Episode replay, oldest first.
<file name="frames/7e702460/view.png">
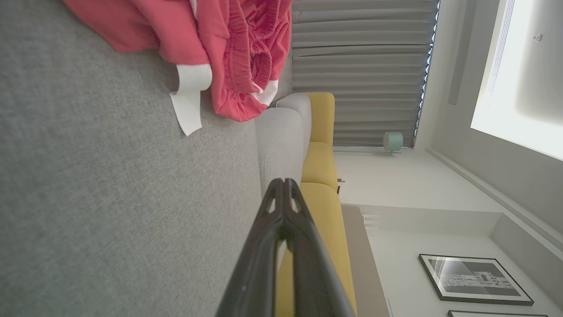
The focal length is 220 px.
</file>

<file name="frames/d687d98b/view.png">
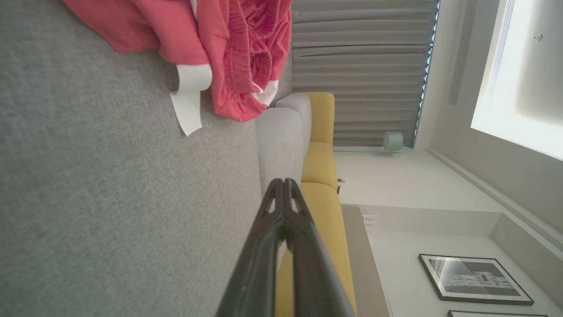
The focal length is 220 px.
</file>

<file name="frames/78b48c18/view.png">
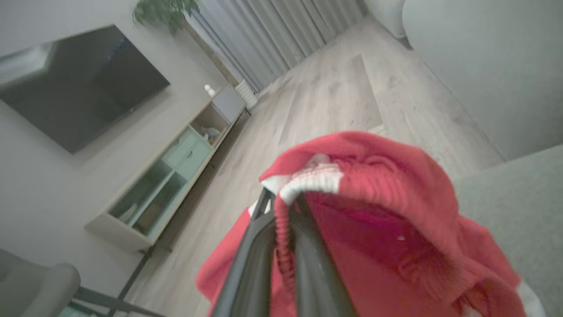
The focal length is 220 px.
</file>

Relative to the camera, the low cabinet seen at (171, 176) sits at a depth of 171.6cm.
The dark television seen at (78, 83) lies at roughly 157.7cm from the camera.
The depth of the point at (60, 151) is 143.7cm.
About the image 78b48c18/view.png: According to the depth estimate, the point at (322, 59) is 255.7cm from the camera.
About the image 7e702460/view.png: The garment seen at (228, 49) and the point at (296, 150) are 97.5cm apart.
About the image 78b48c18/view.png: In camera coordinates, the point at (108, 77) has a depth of 177.0cm.
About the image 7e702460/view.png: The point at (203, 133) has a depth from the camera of 19.5cm.
